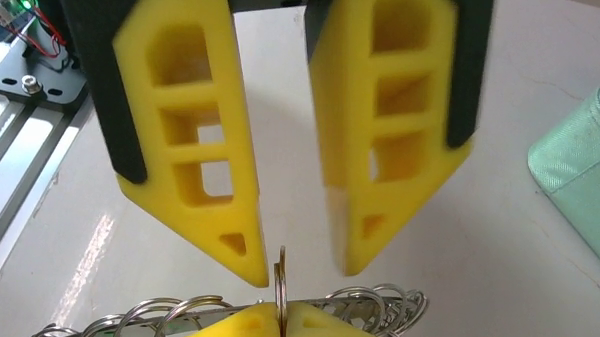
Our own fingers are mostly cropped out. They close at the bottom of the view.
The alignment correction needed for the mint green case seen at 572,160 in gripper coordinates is 22.5 cm to the right and 4.7 cm down.
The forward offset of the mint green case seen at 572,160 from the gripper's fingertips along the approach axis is 21.1 cm.
